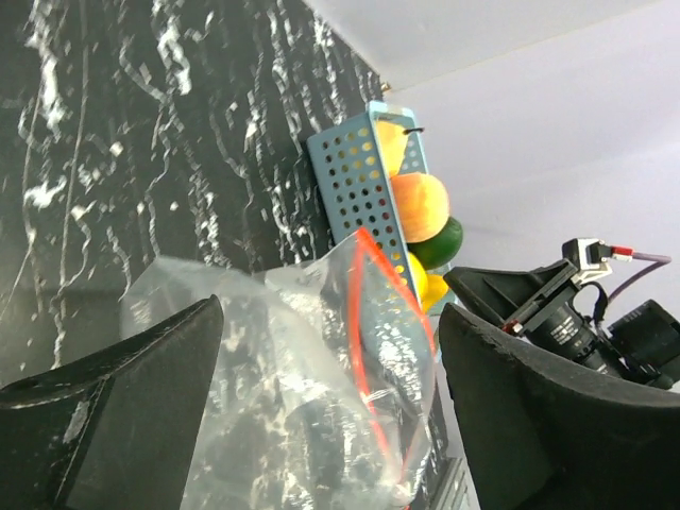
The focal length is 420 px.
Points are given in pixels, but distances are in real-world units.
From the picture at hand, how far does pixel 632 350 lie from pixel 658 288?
365mm

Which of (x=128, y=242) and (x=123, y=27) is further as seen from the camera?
(x=123, y=27)

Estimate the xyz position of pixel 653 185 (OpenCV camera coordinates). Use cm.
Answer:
(52.8, -11.9, 67.5)

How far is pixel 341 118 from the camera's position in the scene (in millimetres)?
574

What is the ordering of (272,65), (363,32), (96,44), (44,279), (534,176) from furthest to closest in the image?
(534,176)
(363,32)
(272,65)
(96,44)
(44,279)

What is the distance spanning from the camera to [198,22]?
12.99 inches

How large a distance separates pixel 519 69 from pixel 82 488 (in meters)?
0.89

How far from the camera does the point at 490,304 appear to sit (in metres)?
0.43

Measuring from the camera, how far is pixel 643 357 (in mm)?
389

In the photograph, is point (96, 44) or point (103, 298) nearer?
point (103, 298)

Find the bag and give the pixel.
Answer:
(287, 393)

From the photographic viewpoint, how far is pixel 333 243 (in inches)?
18.74

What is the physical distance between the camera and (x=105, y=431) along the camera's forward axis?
0.07 metres

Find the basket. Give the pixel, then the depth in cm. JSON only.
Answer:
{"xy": [356, 181], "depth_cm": 43.5}

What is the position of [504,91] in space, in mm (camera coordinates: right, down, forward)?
(323, -312, 776)

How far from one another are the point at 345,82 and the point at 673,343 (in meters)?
0.51

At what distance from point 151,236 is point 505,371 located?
0.22 m

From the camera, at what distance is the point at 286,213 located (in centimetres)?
39.9

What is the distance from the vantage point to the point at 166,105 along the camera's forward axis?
283mm
